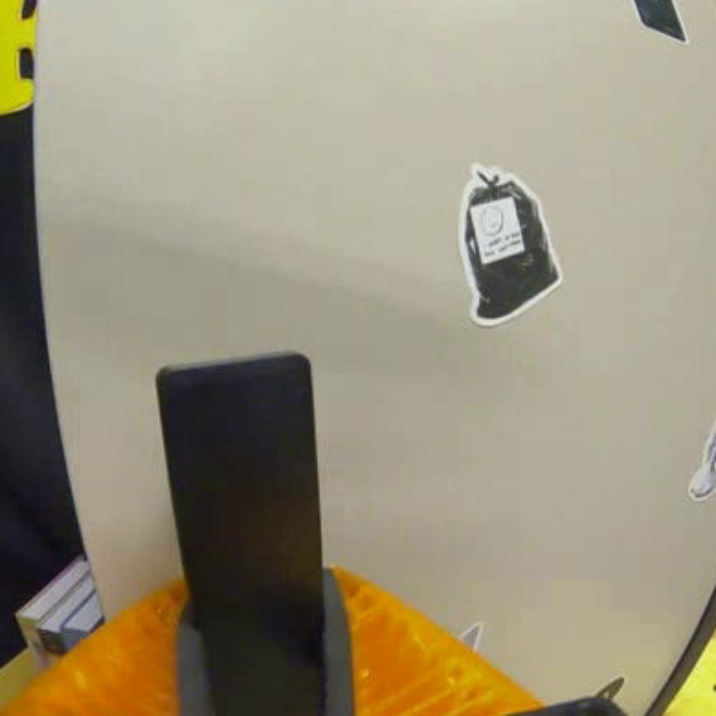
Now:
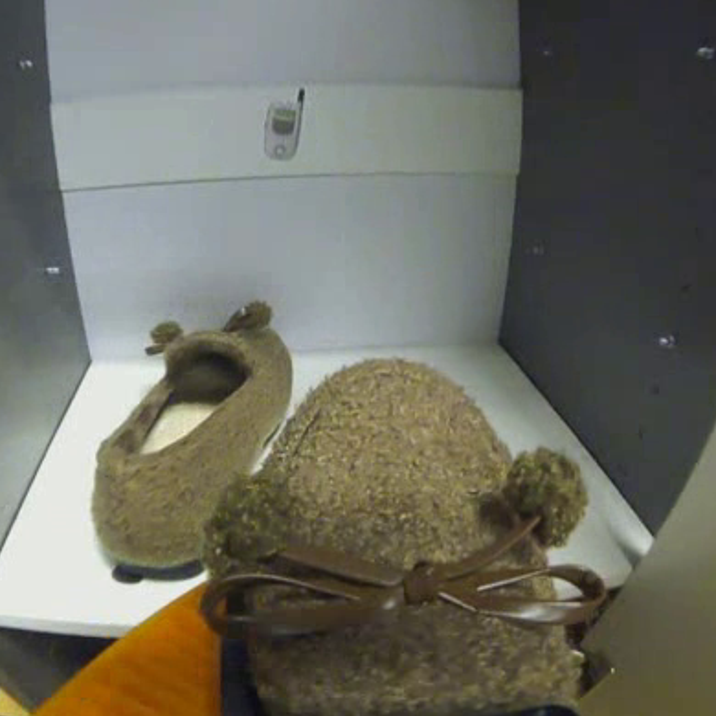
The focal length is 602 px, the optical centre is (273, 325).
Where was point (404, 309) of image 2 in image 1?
hidden
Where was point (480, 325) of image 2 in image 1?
hidden
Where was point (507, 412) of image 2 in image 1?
hidden
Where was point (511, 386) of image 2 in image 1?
hidden
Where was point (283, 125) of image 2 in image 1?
hidden
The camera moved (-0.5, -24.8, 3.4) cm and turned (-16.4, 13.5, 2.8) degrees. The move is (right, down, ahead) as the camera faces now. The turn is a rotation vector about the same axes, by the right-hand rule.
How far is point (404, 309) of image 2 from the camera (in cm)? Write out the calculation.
Same point in image 1: hidden, so can't triangulate
Depth by eye: about 48.1 cm
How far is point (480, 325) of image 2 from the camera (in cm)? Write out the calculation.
Same point in image 1: hidden, so can't triangulate
Depth by eye: about 48.9 cm
